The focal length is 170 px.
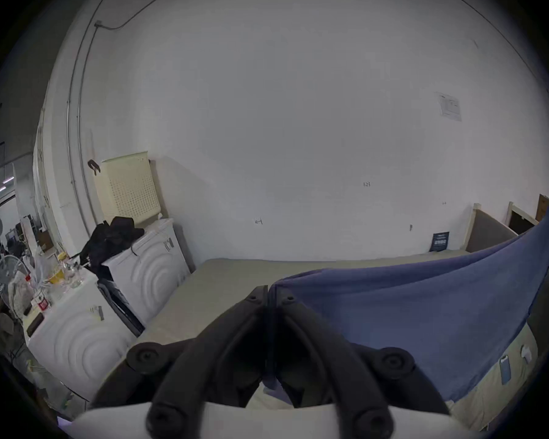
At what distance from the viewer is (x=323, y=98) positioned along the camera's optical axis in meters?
0.728

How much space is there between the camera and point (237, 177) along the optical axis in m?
0.980

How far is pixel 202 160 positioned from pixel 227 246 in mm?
601

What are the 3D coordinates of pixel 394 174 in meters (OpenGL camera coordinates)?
(0.670, 0.247, -0.800)

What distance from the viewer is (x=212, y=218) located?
111.6 cm

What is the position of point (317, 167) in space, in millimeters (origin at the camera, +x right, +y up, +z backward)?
(228, 275, -877)

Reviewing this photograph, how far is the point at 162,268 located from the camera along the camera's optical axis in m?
0.915

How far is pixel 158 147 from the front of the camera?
3.249 feet

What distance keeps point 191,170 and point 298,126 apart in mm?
714

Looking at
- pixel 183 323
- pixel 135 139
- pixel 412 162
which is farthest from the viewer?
pixel 135 139

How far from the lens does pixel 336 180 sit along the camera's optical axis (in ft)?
2.893

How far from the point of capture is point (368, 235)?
95.8cm

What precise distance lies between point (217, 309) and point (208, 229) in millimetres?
584

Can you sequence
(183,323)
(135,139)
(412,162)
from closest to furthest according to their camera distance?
(183,323)
(412,162)
(135,139)

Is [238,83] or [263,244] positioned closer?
[238,83]

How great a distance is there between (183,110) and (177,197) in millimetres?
601

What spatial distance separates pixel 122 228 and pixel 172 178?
0.507 metres

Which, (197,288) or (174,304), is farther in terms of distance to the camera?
(197,288)

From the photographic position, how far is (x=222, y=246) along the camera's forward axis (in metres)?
1.183

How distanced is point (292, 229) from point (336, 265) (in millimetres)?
352

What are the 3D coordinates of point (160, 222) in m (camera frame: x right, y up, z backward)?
(-0.766, -0.022, -1.005)

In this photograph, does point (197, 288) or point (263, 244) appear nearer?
point (197, 288)

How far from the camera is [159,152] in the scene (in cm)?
100.4
